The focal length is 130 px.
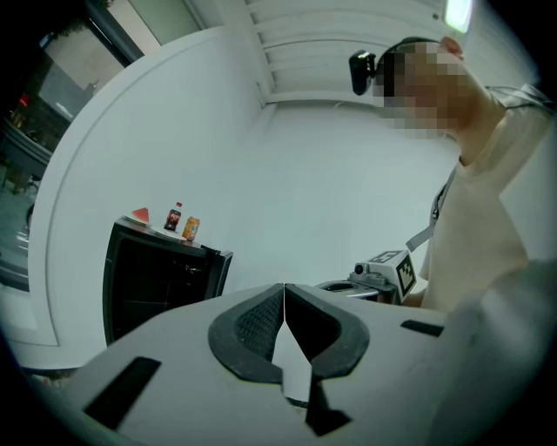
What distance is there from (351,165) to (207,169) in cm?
107.6

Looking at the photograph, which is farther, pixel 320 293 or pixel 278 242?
pixel 278 242

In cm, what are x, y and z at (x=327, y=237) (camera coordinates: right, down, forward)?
(28.7, 9.8, 79.2)

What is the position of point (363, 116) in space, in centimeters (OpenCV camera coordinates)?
(89.3, -115.5, 107.0)

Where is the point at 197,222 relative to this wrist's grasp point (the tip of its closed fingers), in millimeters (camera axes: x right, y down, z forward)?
(-431, -49, 490)

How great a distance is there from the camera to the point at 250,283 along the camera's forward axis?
794 millimetres

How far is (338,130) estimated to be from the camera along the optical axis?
1.05 meters

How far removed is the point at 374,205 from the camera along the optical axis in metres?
0.79

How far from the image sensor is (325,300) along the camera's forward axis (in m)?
0.08

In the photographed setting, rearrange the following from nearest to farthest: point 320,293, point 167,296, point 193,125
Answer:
point 320,293 → point 167,296 → point 193,125

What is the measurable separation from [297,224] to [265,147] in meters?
0.80

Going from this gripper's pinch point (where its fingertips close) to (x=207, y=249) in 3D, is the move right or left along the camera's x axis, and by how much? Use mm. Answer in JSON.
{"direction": "left", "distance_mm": 307}

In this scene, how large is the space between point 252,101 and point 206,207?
1.21 m

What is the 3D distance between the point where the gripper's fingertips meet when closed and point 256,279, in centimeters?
77.2

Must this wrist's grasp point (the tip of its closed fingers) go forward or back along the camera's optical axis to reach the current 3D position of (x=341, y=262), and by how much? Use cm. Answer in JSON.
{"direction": "forward", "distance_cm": 62.2}

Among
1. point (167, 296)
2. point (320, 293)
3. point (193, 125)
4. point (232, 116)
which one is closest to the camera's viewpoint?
point (320, 293)

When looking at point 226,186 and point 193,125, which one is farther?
point 226,186

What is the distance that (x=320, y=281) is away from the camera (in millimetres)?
720

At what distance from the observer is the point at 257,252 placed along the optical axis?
0.85 metres

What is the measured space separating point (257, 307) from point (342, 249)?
2.602 ft

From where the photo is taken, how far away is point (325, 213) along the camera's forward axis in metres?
0.84

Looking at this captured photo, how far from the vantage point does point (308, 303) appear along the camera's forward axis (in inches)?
3.05

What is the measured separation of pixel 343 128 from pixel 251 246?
134.8cm

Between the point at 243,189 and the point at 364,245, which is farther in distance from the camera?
the point at 243,189

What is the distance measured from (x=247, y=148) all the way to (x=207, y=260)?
1.05 m

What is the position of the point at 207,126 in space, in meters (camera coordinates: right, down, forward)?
(-0.521, -0.669, 0.735)

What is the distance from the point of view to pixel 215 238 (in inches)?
36.17
